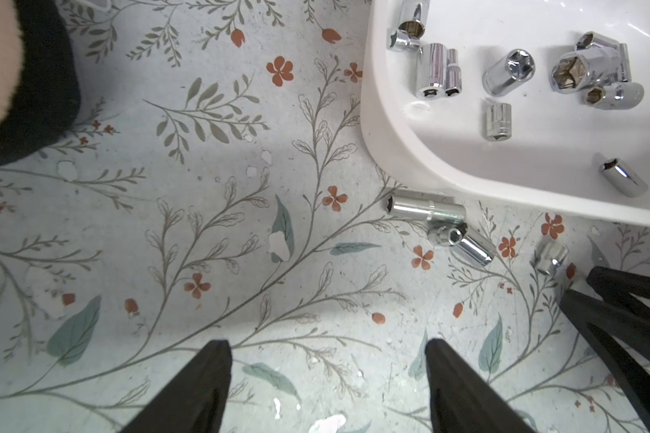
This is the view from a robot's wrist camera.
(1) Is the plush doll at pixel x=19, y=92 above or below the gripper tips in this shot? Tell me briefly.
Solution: The plush doll at pixel x=19, y=92 appears above the gripper tips in the shot.
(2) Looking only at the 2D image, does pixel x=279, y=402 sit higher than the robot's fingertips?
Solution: No.
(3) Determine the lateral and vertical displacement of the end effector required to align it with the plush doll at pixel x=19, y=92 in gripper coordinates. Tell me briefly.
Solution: Move 4.3 in to the left and 3.0 in up.
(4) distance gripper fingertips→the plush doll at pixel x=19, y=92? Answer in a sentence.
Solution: Right now, the plush doll at pixel x=19, y=92 is 5.5 in from the gripper tips.
